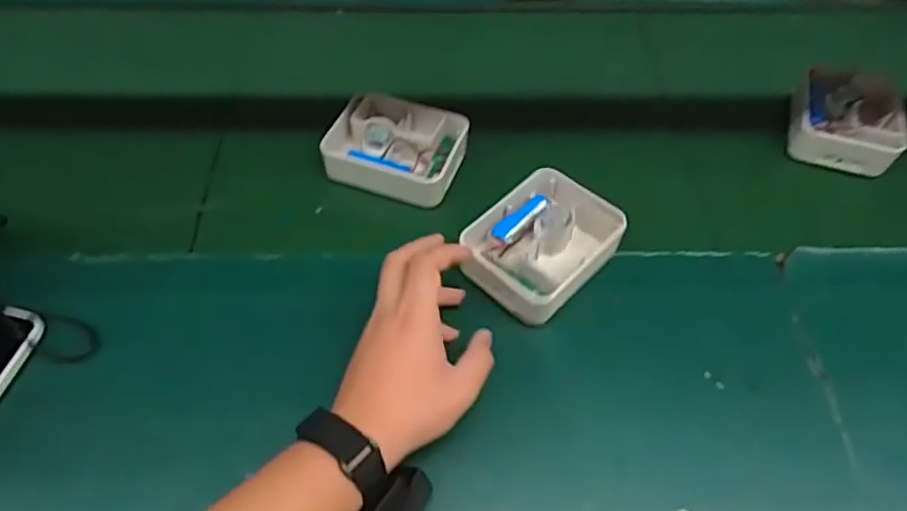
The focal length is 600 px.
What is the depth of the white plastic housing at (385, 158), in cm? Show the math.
Edges: (329, 127), (459, 166)
Actual size ≈ 13.9 cm
Size in pixels = √((459 − 329)² + (166 − 127)²) = 136 px
Distance = focal length × actual size / size in pixels = 600 × 13.9 / 136 = 61.3 cm
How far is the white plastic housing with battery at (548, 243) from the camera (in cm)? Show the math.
Edges: (488, 295), (592, 192)
Actual size ≈ 13.0 cm
Size in pixels = √((592 − 488)² + (295 − 192)²) = 146 px
Distance = focal length × actual size / size in pixels = 600 × 13.0 / 146 = 53.4 cm
